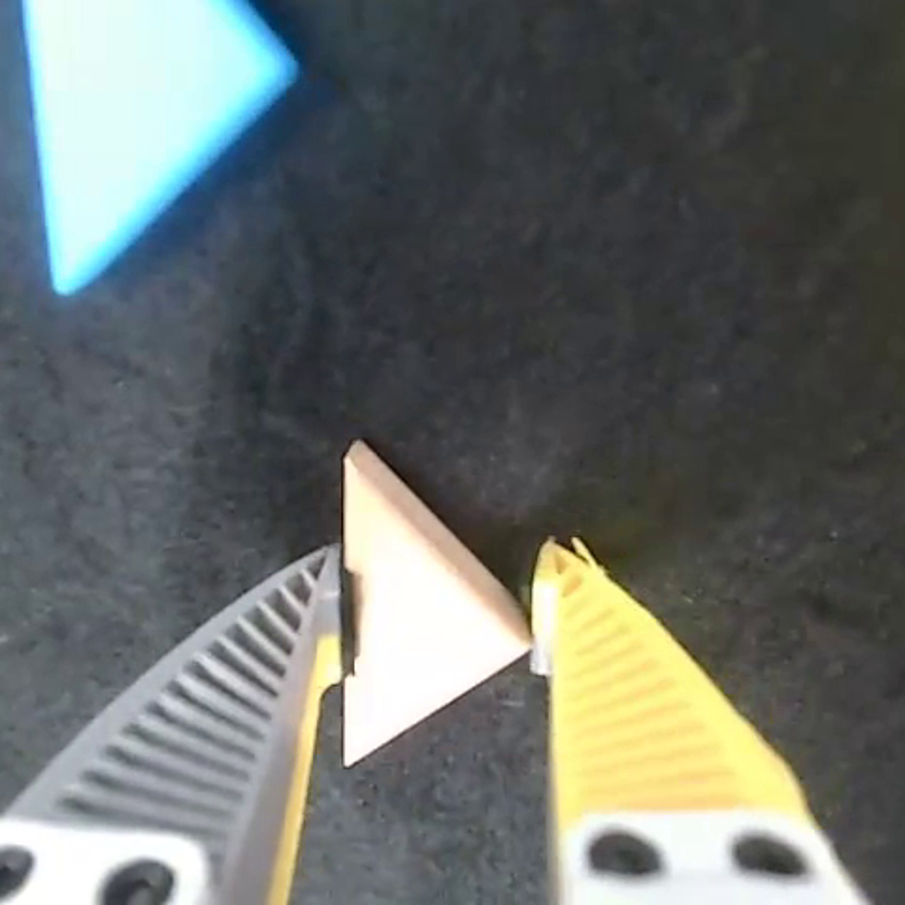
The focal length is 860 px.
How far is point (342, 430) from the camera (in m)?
0.11
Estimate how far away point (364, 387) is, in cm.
10.3
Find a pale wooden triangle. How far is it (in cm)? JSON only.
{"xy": [410, 611], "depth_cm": 11.0}
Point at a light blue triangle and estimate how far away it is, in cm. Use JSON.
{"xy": [138, 104], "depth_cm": 8.0}
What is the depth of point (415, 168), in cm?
9.2
